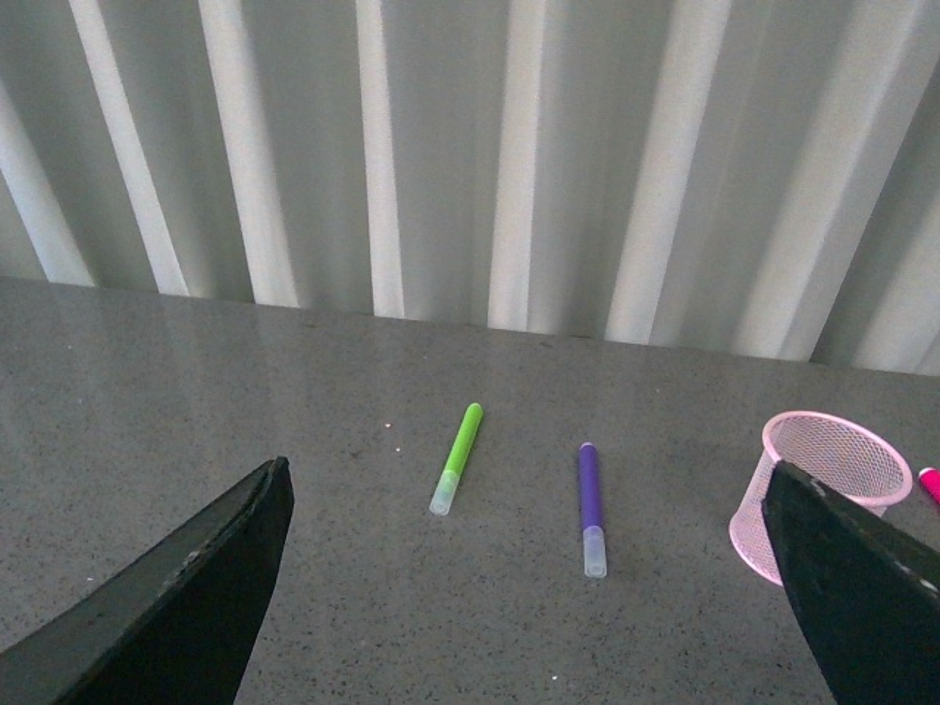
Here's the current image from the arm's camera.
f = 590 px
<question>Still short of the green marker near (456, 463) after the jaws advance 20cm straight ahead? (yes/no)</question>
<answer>Yes.</answer>
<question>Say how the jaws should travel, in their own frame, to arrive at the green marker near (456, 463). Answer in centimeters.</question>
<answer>Left by 2.0cm, down by 25.0cm, forward by 30.5cm.</answer>
